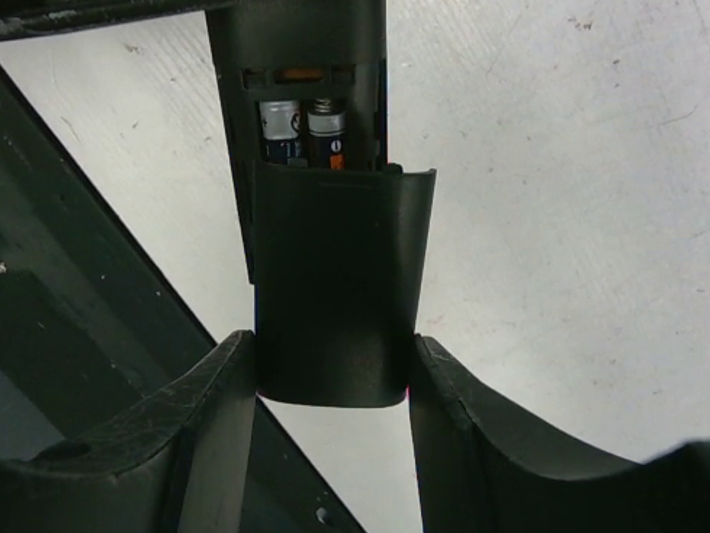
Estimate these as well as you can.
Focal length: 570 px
(1) Can you tell how far the spot at pixel 709,80 is from the camera? Tell me briefly.
Solution: The range from the camera to the spot at pixel 709,80 is 11.4 in.
(2) Can you tell how far the spot at pixel 413,183 is from the camera? Tell me briefly.
Solution: The range from the camera to the spot at pixel 413,183 is 5.2 in.
(3) Can you tell how far the spot at pixel 103,257 is from the camera? Tell me briefly.
Solution: The range from the camera to the spot at pixel 103,257 is 13.3 in.
(4) Can you tell how far the spot at pixel 60,208 is from the camera? Tell me briefly.
Solution: The range from the camera to the spot at pixel 60,208 is 12.8 in.
(5) Can you tell how far the spot at pixel 690,385 is from the camera? Tell me briefly.
Solution: The range from the camera to the spot at pixel 690,385 is 14.2 in.
(6) Can you tell how far the spot at pixel 227,278 is from the camera? Tell me briefly.
Solution: The range from the camera to the spot at pixel 227,278 is 13.5 in.
(7) Depth reading at the spot at pixel 456,423? Tell me briefly.
Solution: The depth of the spot at pixel 456,423 is 3.5 in.
